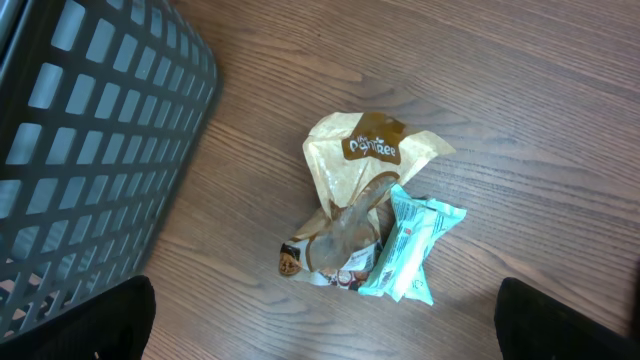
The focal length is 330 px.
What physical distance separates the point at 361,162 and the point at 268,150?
141 mm

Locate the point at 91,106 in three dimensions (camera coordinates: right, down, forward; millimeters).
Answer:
(-152, -50, 212)

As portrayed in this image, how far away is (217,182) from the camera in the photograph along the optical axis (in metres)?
0.415

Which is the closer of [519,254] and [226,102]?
[519,254]

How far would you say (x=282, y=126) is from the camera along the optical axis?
0.400 m

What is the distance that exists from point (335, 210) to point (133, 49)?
20.8 centimetres

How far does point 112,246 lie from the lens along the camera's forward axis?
0.316m

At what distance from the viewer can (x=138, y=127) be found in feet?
0.871

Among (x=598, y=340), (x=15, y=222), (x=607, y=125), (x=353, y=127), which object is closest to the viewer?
(x=598, y=340)

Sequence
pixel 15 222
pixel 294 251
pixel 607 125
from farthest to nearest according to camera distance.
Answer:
pixel 607 125, pixel 294 251, pixel 15 222

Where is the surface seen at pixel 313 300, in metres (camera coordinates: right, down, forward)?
(-0.010, 0.146, 0.400)

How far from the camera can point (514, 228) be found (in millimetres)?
361

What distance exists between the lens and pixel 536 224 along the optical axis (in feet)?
1.172

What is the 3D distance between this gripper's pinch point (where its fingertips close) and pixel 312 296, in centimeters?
32.3

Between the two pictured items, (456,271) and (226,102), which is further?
(226,102)

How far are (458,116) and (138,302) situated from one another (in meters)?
0.363

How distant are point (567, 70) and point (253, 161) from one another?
14.54 inches

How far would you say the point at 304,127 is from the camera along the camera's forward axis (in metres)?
0.396

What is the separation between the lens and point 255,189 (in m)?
0.408

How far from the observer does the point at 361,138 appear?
311 millimetres

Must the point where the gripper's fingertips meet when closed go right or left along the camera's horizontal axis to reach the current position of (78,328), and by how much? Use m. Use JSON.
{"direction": "left", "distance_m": 0.050}

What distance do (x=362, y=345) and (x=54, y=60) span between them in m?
0.394

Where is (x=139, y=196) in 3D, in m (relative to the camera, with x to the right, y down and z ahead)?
(-0.177, 0.014, 0.315)

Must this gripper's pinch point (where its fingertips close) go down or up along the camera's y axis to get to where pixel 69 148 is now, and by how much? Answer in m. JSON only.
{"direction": "up", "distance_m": 0.056}

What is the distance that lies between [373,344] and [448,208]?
0.187 meters

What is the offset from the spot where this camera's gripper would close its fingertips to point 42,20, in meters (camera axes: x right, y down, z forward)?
(-0.139, -0.115, 0.066)

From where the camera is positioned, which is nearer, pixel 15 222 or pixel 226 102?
pixel 15 222
